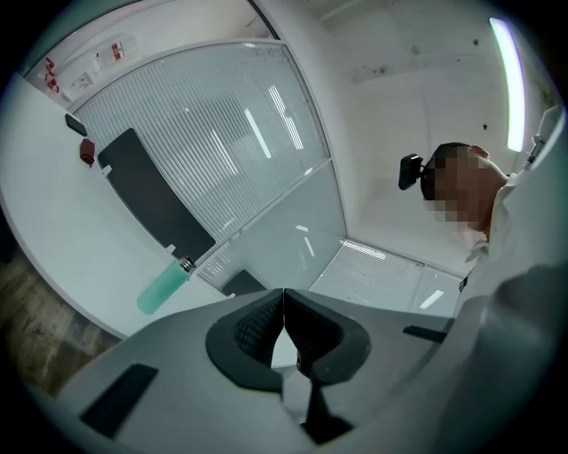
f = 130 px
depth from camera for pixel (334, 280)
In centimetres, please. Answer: 161.4 centimetres.
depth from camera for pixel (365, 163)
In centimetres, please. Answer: 127.1 centimetres.
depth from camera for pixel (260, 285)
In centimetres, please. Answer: 109.4 centimetres.
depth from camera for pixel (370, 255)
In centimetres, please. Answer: 163.0 centimetres.
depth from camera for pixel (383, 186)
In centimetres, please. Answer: 127.2 centimetres.
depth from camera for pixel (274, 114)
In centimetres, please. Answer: 84.2 centimetres.
